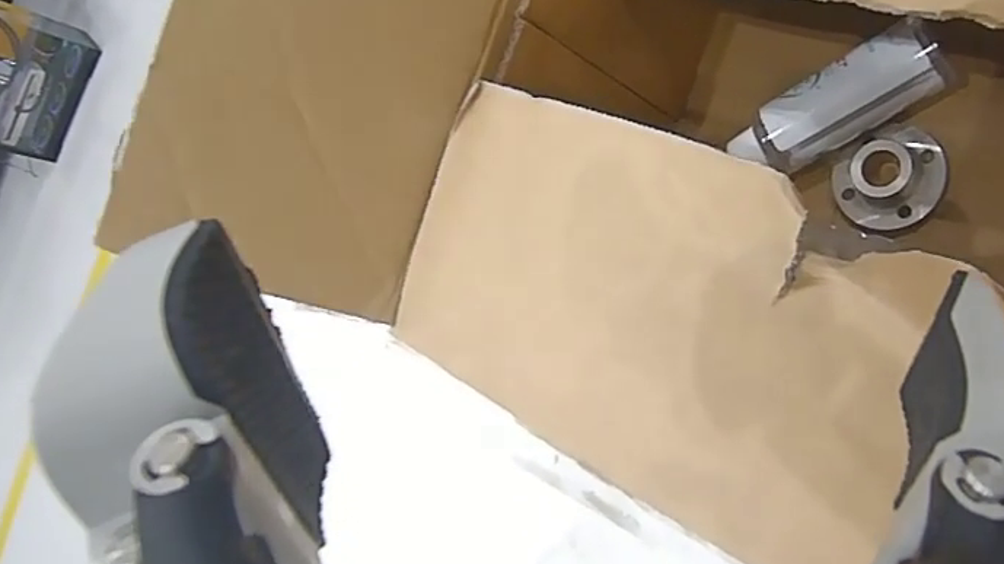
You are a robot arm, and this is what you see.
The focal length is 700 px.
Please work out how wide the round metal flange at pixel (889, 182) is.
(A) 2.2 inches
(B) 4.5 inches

(A)

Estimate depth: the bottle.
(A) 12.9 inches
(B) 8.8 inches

(A)

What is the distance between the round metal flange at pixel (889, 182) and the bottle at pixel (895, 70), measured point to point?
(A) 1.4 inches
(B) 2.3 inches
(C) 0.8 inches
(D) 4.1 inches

(B)

